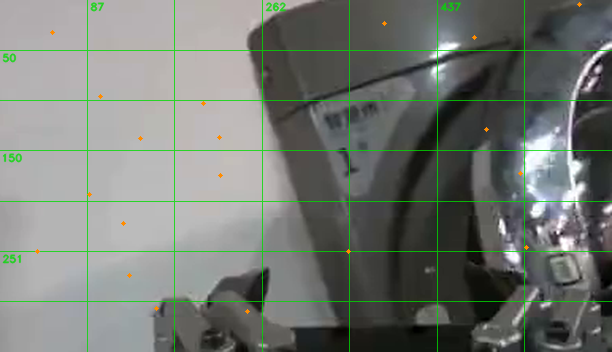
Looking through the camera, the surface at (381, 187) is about 59 centimetres away.
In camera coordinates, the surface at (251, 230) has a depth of 135 centimetres.
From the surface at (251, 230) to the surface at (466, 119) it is 84 centimetres.
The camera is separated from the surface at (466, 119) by 60 centimetres.
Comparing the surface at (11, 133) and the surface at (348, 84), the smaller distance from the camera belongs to the surface at (348, 84).
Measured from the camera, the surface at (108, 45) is 153 centimetres away.
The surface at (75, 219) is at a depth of 136 centimetres.
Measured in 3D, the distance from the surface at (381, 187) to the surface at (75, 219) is 102 centimetres.
